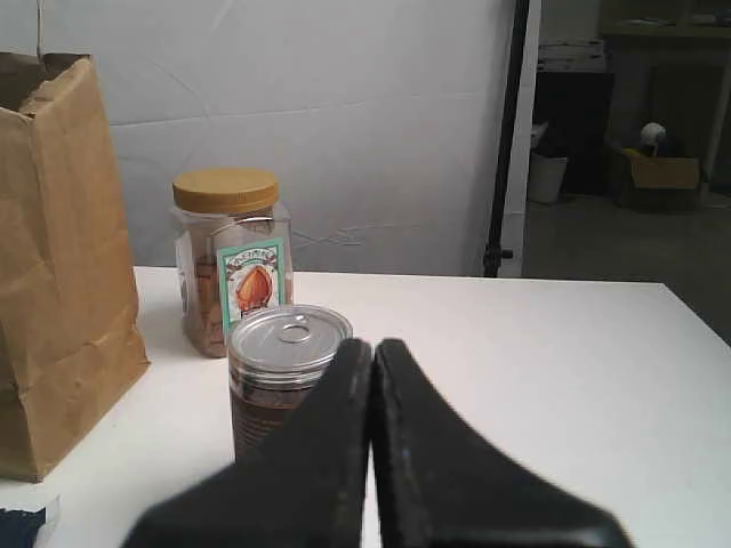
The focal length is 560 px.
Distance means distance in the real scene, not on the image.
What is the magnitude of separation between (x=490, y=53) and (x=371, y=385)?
88.7 centimetres

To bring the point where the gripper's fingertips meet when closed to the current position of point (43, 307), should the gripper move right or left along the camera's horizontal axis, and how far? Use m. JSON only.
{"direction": "left", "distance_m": 0.189}

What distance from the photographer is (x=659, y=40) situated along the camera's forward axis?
3216 mm

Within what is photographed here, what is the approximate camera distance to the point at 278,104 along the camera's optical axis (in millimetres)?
919

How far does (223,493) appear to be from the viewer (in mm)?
60

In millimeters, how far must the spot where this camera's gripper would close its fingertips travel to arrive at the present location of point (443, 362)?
413

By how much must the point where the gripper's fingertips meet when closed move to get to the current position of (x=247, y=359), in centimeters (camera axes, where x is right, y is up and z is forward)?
(-6.7, -2.7, 19.4)

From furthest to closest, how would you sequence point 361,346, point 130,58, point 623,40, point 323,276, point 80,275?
1. point 623,40
2. point 130,58
3. point 323,276
4. point 80,275
5. point 361,346

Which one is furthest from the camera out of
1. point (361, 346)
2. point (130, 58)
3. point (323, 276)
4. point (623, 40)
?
point (623, 40)

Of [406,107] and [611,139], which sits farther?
[611,139]

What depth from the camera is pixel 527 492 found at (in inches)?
2.44

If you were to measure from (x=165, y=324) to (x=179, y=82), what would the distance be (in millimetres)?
486

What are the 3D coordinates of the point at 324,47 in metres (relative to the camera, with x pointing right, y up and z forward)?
(-0.062, 0.321, 0.889)

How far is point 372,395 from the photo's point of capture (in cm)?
9.9

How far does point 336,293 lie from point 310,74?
424mm

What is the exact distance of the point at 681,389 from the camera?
0.489m

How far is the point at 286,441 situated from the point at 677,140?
386.8 centimetres

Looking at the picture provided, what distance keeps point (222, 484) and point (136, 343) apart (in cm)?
40.1

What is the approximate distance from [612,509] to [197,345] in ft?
1.214

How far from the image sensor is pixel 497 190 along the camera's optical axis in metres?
0.914

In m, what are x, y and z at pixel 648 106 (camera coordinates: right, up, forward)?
(1.667, 0.850, 3.340)

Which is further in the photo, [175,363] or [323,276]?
[323,276]

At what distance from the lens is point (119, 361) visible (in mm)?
400

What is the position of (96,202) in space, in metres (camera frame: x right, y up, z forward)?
(-0.181, 0.033, 0.383)

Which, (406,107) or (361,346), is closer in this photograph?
(361,346)

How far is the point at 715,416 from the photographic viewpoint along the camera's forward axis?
1.498 feet

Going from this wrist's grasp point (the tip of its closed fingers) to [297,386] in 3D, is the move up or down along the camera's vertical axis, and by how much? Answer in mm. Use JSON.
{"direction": "down", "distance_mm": 40}
